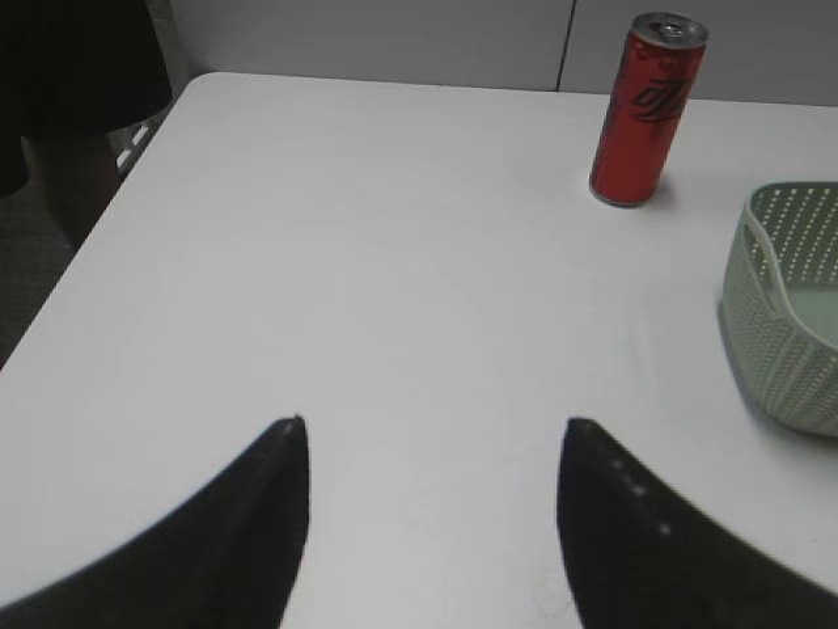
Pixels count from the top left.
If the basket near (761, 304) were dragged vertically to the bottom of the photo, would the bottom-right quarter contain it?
yes
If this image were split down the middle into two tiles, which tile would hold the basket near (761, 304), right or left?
right
